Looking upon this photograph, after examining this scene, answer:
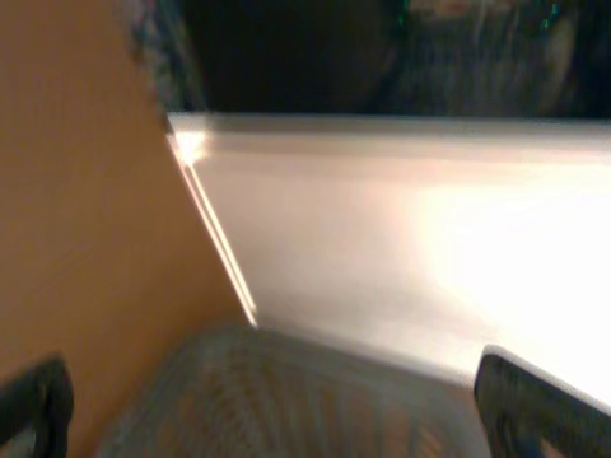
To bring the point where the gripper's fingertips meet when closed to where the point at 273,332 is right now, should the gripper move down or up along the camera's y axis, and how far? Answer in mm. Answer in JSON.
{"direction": "down", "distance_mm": 76}

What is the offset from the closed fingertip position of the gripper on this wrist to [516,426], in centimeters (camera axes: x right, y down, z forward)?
(4.7, 0.4, -1.5)

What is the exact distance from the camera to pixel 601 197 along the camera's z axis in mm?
382

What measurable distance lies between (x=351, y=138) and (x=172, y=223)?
0.260 meters

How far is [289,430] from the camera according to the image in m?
0.547

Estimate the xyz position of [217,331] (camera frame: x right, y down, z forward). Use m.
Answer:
(-0.099, 0.114, 0.455)

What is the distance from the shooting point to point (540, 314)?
19.58 inches

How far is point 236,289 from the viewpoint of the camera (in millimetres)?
704

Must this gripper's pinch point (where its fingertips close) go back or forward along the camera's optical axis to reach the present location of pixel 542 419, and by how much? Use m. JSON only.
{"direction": "back", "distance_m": 0.022}

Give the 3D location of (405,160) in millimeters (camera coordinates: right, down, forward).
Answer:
(104, -72, 444)

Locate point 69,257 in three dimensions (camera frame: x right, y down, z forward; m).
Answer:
(-0.254, 0.031, 0.426)

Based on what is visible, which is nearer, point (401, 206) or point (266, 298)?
point (401, 206)

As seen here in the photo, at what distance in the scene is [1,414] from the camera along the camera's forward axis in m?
0.069

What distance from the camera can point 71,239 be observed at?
428 millimetres

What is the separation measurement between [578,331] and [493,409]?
0.491 m

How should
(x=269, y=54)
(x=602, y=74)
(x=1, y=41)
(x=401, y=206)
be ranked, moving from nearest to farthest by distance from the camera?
1. (x=1, y=41)
2. (x=401, y=206)
3. (x=269, y=54)
4. (x=602, y=74)

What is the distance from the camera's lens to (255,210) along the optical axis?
0.598 metres

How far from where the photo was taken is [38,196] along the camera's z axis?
1.299 feet

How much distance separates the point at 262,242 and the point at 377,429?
1.018 feet

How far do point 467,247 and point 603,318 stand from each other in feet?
0.519

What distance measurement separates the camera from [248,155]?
0.537m

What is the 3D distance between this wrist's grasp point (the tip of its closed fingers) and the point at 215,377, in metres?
0.413

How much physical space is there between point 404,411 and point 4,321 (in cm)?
39.2

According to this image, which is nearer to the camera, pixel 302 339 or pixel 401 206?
pixel 302 339

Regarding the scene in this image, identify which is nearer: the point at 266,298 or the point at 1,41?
the point at 1,41

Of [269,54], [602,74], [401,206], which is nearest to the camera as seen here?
[401,206]

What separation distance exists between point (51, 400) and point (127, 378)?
46.8 cm
